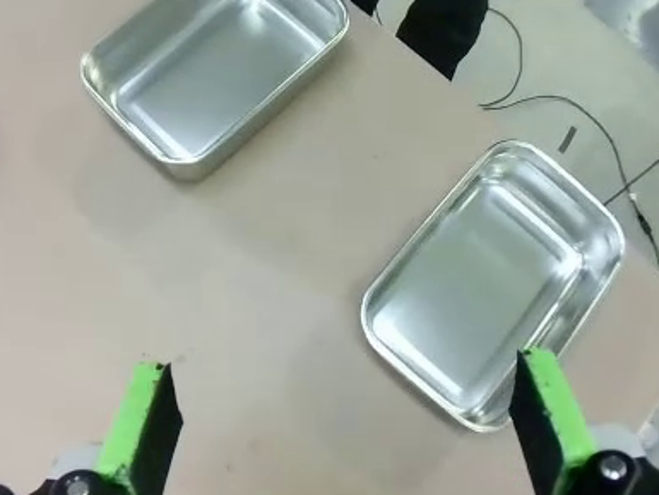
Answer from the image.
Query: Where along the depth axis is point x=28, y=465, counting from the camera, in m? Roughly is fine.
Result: The depth is 0.39 metres.
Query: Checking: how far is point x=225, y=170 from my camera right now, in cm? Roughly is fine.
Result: It's 46 centimetres away.
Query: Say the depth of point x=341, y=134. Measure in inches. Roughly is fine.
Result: Approximately 19 inches.
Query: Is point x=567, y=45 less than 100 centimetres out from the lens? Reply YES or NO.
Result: NO
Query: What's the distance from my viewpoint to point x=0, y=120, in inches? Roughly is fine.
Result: About 18 inches from the camera.
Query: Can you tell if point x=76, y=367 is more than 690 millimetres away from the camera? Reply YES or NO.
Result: NO
